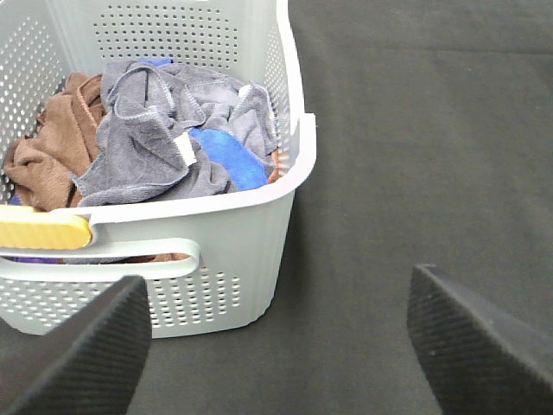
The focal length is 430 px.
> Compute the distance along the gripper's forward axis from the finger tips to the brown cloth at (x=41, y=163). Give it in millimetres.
Approx. 257 millimetres.
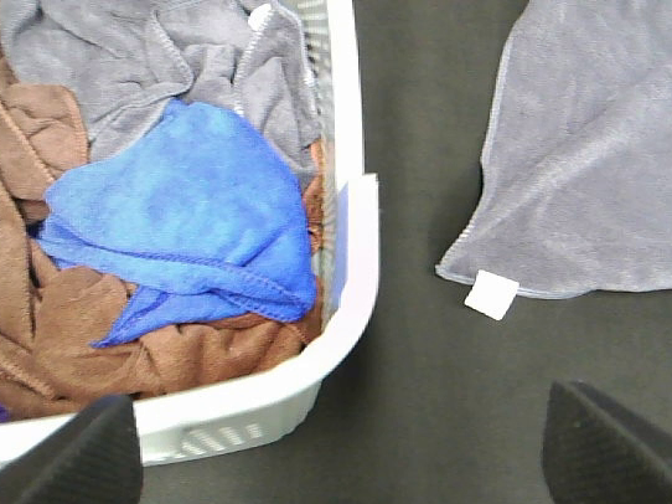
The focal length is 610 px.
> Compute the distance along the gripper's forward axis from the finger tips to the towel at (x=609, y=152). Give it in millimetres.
Approx. 340 millimetres.
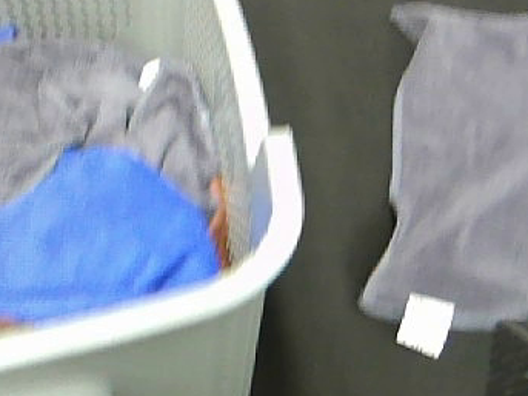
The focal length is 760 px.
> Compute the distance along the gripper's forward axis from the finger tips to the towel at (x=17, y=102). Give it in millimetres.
Approx. 360 millimetres.
